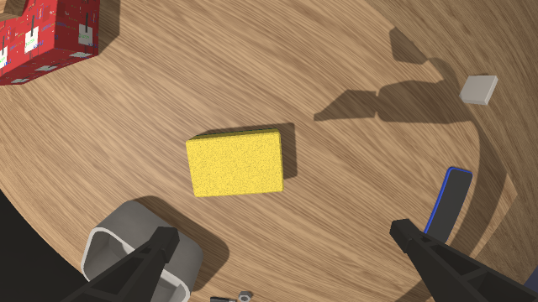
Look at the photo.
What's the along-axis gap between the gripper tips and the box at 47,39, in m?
about 0.119 m
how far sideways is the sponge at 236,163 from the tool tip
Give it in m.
left by 0.044 m
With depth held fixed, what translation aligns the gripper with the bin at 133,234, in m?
left by 0.184 m, down by 0.107 m
